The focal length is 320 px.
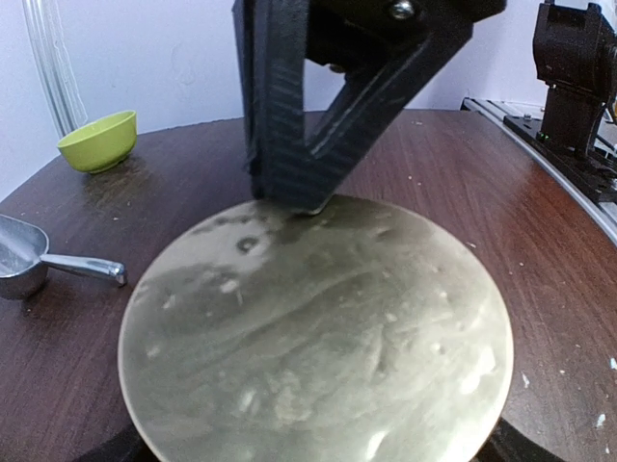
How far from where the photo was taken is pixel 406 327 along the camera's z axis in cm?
5.7

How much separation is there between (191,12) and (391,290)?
525 millimetres

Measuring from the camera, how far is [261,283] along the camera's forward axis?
2.69 inches

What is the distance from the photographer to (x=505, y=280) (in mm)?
152

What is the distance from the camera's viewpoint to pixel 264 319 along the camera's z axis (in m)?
0.061

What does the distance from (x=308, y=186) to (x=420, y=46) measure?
5.0 centimetres

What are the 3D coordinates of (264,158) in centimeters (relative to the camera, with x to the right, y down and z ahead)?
(-1.2, -2.0, 7.5)

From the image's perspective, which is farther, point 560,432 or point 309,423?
point 560,432

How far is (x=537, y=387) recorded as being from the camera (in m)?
0.103

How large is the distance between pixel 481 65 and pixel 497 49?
4.1 cm

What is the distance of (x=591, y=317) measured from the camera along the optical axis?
12.3cm

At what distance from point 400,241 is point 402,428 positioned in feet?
0.144

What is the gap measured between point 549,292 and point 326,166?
144 millimetres

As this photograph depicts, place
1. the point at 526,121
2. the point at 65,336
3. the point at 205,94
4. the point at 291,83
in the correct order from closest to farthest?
the point at 291,83, the point at 65,336, the point at 526,121, the point at 205,94

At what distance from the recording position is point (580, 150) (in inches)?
9.40

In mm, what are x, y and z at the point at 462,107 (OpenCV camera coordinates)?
(237, -218, 461)

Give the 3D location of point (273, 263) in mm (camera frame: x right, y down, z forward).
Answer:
(-10, 5, 73)

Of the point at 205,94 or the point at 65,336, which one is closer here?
the point at 65,336

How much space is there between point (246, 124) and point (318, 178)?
0.032 meters

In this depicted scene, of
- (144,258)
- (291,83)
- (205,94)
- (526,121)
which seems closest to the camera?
(291,83)

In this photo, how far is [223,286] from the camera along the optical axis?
68 millimetres

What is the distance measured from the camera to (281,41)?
65 mm

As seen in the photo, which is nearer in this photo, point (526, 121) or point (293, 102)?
point (293, 102)
